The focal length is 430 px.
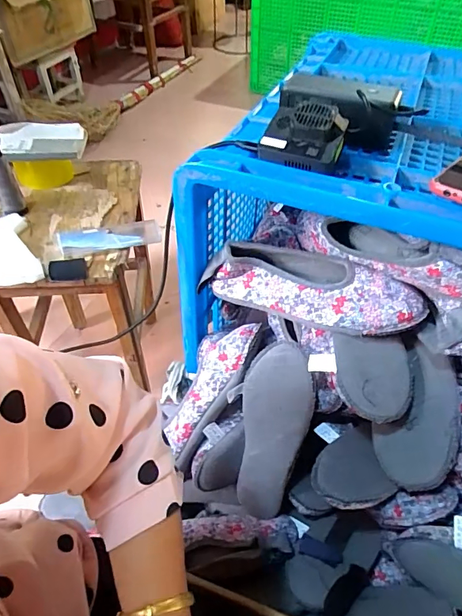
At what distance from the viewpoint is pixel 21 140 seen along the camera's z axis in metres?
0.751

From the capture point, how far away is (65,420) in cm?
26.8

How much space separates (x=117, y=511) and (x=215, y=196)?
1.170ft

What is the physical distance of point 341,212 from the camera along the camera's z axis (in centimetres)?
40.1

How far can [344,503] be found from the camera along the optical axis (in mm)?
478

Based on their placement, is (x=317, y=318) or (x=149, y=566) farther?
(x=317, y=318)

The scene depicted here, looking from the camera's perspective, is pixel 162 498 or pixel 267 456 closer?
pixel 162 498

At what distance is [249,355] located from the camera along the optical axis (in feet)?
1.866

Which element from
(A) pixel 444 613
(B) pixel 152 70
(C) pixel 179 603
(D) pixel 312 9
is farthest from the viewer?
(B) pixel 152 70

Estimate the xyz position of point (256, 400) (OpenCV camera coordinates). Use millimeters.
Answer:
(33, 120, 561)

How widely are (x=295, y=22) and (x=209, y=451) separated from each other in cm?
194.0

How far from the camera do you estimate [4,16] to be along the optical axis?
1563 millimetres

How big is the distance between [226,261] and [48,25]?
6.075ft

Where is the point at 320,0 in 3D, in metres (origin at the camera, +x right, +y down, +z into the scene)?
(0.363, -1.245, 1.768)

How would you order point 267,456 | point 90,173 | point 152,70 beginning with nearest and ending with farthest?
point 267,456 < point 90,173 < point 152,70

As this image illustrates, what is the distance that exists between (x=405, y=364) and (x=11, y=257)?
0.557m

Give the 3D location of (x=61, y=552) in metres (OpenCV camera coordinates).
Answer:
(-0.164, 0.237, 0.417)

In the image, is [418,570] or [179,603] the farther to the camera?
[418,570]

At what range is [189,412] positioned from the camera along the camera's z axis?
579 millimetres

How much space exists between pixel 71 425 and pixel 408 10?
6.775ft

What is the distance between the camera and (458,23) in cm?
169.5

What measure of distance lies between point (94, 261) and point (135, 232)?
0.078 m

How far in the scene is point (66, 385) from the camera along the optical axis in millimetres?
273
